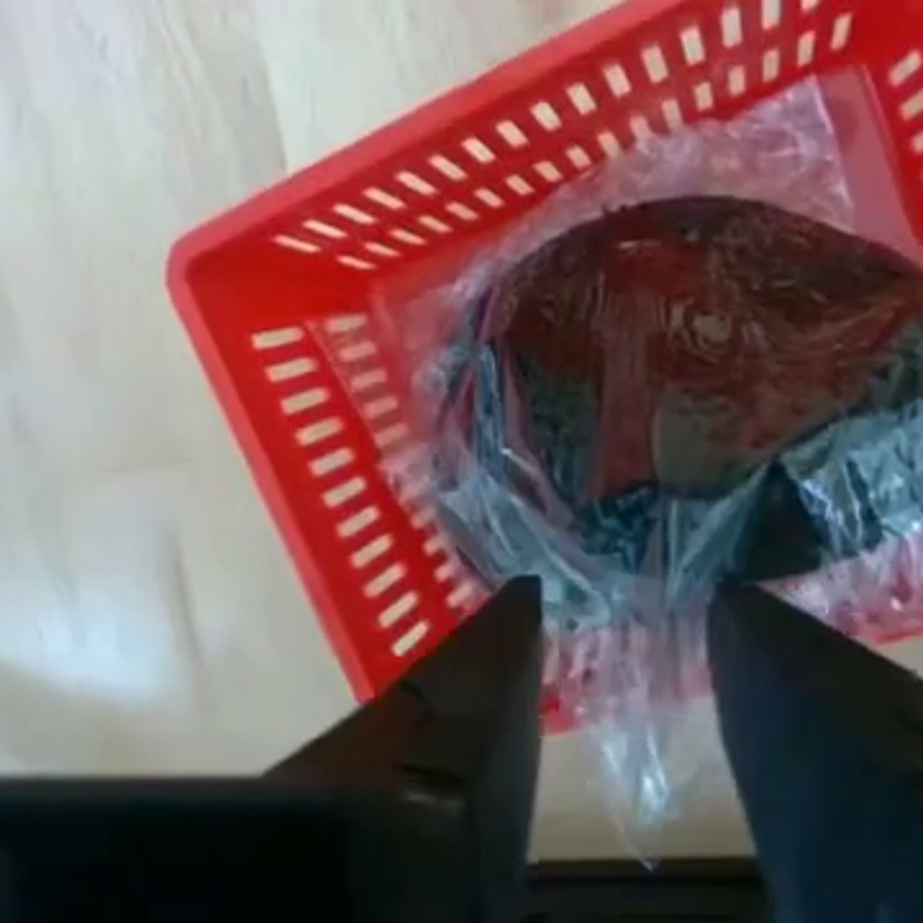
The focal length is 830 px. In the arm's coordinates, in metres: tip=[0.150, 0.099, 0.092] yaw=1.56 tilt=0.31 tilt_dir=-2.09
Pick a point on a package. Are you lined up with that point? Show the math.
Package: at (734, 398)
Going straight down, the gripper lands at: (639, 576)
Offset right in the image ≈ 0.012 m
Offset up in the image ≈ 0.026 m
Image right, in the arm's axes = (cos(yaw), sin(yaw)) = (cos(1.56), sin(1.56)) = (0.011, 1.000)
Image up, in the arm's axes = (-sin(yaw), cos(yaw)) = (-1.000, 0.011)
Move = offset right · image right + offset up · image up = 0.012 · (0.011, 1.000) + 0.026 · (-1.000, 0.011) = (-0.026, 0.012) m
Goal = tip + move = (0.150, 0.099) + (-0.026, 0.012) = (0.124, 0.111) m
Length of the move = √((-0.026)² + 0.012²) = 0.029 m
Lined up (within 0.02 m)? 0.029 ≥ 0.02, so no
